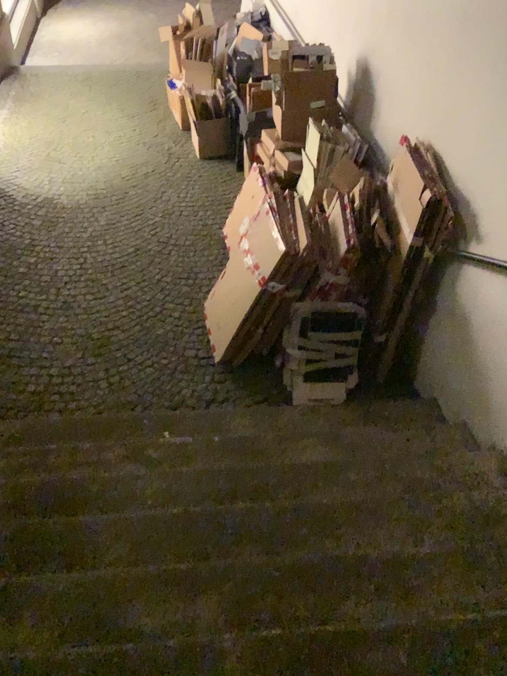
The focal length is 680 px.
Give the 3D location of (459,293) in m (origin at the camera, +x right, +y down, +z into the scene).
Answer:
(0.99, -0.21, 3.27)

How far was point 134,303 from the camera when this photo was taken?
175 inches

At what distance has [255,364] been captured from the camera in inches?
161

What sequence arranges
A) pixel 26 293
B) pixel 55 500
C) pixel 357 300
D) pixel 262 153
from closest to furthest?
pixel 55 500, pixel 357 300, pixel 26 293, pixel 262 153

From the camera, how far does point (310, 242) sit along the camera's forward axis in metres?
3.65

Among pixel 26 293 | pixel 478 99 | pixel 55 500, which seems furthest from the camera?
pixel 26 293

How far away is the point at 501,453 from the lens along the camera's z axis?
9.56 ft

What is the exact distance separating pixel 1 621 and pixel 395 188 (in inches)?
104

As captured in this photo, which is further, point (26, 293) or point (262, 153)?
point (262, 153)

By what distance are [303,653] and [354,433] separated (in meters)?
1.55

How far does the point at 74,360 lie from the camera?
4.02 meters

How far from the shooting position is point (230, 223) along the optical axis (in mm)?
4133

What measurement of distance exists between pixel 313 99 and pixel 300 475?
8.87 ft

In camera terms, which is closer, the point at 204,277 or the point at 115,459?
the point at 115,459

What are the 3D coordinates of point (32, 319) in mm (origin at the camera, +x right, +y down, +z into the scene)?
(-1394, -118, 4286)

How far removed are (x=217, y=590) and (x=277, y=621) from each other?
23cm

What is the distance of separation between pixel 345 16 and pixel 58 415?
10.5 feet

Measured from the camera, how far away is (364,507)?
2558 millimetres

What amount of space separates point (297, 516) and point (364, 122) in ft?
9.35

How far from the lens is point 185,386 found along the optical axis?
12.8ft

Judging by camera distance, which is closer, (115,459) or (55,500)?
(55,500)

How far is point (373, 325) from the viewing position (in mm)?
3812

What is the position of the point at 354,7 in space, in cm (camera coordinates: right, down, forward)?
(65, -212, 438)
